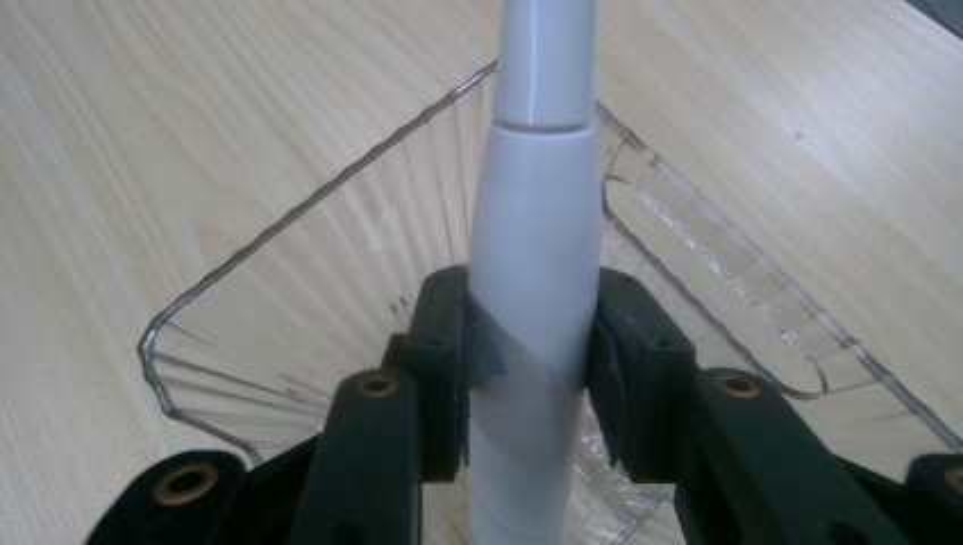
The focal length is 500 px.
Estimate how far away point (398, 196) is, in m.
0.213
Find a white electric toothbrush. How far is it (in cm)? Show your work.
Position in the image: (537, 232)
Edge pixels: (468, 269), (596, 275)
Apparent size = √((596 − 468)² + (275 − 269)²) = 128 px
True size ≈ 2.2 cm
Depth = focal length × true size / apparent size = 500 × 2.2 / 128 = 8.6 cm
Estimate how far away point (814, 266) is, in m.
0.210
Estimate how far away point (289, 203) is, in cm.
21.6
